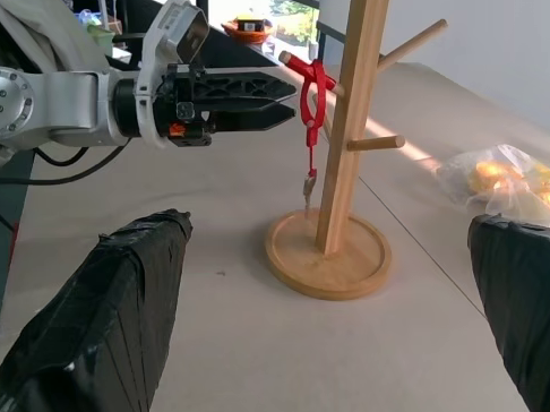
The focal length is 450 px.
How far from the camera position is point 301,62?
0.318m

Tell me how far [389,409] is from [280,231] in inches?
7.60

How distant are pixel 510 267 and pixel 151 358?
2.65 inches

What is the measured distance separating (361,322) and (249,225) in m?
0.157

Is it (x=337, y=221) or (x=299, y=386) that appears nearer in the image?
(x=299, y=386)

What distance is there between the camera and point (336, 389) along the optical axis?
323mm

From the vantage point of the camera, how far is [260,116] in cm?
35.5

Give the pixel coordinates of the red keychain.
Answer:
(312,101)

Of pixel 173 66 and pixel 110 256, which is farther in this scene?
pixel 173 66

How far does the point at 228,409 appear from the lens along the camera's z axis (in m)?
0.306

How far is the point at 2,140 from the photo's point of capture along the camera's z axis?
0.342 meters

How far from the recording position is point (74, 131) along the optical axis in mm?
347

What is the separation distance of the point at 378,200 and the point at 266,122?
0.723 ft

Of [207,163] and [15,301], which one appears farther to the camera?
[207,163]

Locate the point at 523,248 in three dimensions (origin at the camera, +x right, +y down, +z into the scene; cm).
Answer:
(4.5, 0.8, 8.0)

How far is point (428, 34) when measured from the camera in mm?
347

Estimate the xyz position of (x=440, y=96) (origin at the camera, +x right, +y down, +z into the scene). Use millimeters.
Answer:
(310, -205, 824)

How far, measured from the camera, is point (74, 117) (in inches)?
13.42
